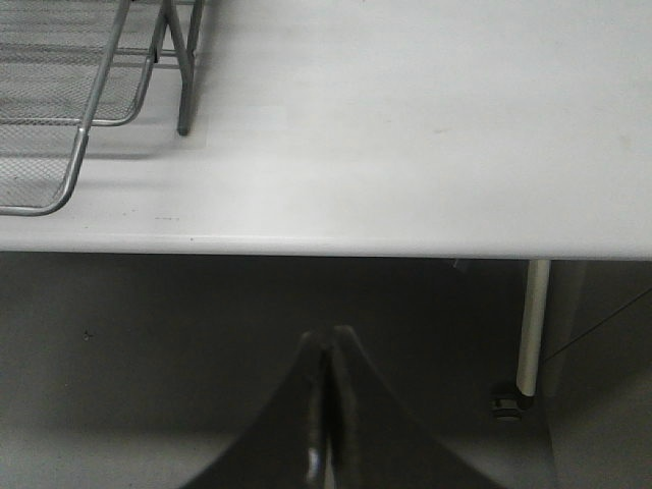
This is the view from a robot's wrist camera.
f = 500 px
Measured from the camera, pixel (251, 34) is 54.1 centimeters away.
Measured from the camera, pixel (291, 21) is 55.2 centimeters away.
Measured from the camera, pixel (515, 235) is 42.7 centimeters away.
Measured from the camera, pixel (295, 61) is 52.3 centimeters away.
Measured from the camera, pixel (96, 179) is 45.0 centimeters away.
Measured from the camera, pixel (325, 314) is 116.4 centimeters away.
